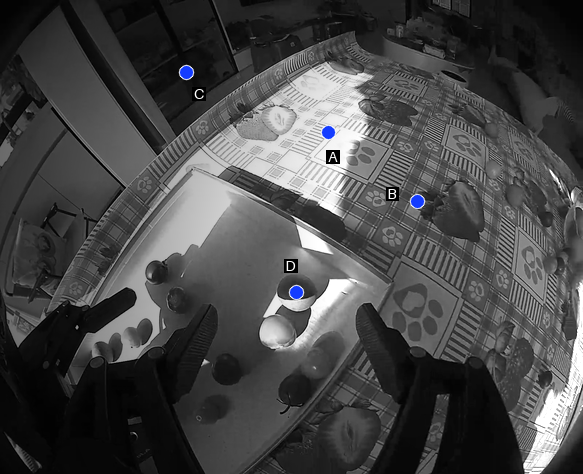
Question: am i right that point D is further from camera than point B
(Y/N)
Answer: N

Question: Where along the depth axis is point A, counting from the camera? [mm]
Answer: Approx. 242 mm

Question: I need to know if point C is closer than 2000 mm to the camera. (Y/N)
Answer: Y

